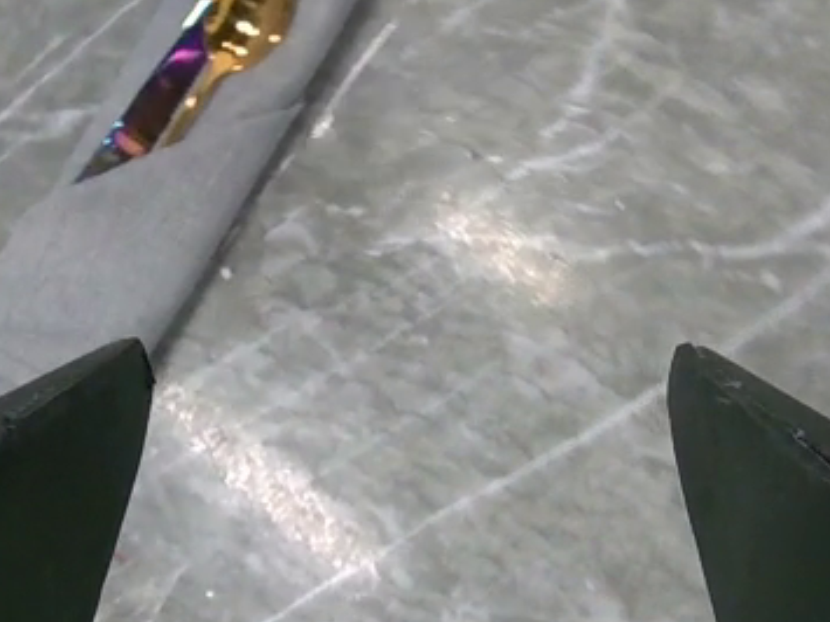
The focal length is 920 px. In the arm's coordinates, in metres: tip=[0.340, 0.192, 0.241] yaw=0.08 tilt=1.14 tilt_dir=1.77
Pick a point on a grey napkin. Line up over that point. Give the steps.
Grey napkin: pixel (104, 265)
Spot straight below the gripper: (570, 438)
Offset right in the picture: about -0.198 m
Offset up in the picture: about 0.074 m
Picture right, in the arm's axes = (cos(yaw), sin(yaw)) = (cos(0.08), sin(0.08)) = (0.997, 0.080)
Picture up, in the arm's axes = (-sin(yaw), cos(yaw)) = (-0.080, 0.997)
Move = offset right * picture right + offset up * picture up = -0.198 * (0.997, 0.080) + 0.074 * (-0.080, 0.997) = (-0.203, 0.058) m
Goal = tip + move = (0.340, 0.192) + (-0.203, 0.058) = (0.137, 0.250) m
Length of the move = sqrt((-0.203)^2 + 0.058^2) = 0.211 m
Lined up before the move (within 0.02 m)? 0.211 >= 0.02, so no
